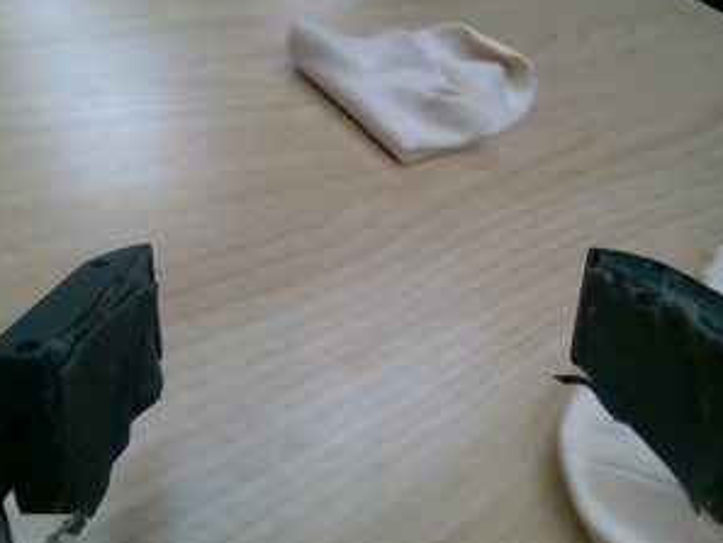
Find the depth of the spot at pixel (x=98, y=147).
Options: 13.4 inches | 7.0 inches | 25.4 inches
7.0 inches
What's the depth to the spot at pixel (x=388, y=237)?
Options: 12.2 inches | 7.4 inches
7.4 inches
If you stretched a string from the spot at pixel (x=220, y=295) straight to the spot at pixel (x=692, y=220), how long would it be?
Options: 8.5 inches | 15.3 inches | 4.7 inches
8.5 inches
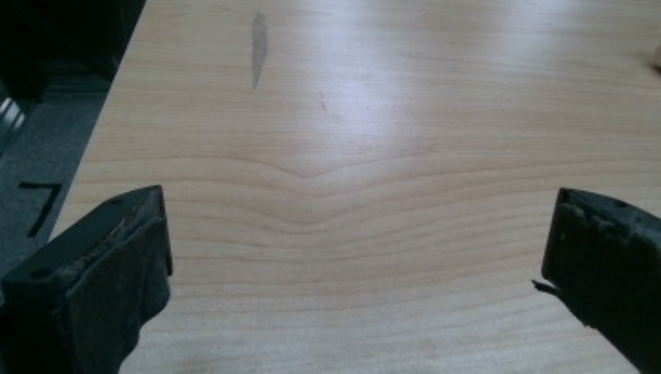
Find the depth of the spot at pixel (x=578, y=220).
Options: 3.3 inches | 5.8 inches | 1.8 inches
3.3 inches
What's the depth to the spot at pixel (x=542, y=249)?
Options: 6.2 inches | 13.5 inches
6.2 inches
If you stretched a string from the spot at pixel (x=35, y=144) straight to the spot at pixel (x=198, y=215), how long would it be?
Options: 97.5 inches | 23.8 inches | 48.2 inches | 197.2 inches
48.2 inches
